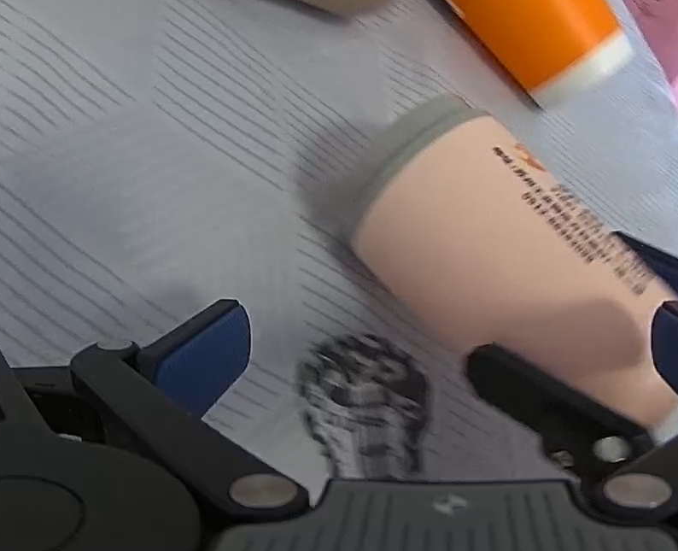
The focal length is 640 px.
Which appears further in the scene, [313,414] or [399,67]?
[399,67]

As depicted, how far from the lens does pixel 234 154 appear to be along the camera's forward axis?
213 mm

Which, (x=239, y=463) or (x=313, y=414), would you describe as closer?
(x=239, y=463)

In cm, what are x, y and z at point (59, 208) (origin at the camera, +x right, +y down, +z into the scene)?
(-8.3, -1.6, 17.5)

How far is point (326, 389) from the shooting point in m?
0.195

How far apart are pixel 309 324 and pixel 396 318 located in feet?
0.111

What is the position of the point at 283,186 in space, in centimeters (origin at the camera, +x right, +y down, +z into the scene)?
(-1.9, -3.0, 21.6)

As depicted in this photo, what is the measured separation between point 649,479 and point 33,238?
0.535ft

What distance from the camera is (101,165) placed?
0.186m

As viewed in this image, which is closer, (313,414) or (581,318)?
(581,318)

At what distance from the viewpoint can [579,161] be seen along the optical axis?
31.5 cm

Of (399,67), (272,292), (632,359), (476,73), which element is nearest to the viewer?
(632,359)

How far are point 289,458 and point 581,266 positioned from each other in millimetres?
97

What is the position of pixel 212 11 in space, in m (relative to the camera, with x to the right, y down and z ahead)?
(-0.052, -0.100, 0.231)

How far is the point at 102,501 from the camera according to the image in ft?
0.208

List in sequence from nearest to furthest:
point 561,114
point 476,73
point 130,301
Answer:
1. point 130,301
2. point 476,73
3. point 561,114

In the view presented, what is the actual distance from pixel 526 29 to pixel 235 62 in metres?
0.142

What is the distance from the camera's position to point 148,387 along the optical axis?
0.296ft

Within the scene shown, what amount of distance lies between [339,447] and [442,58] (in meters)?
0.192

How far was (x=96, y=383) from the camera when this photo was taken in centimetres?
9.0

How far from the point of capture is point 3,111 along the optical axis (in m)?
0.175

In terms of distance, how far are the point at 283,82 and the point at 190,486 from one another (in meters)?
0.192

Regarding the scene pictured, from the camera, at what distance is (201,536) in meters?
0.060
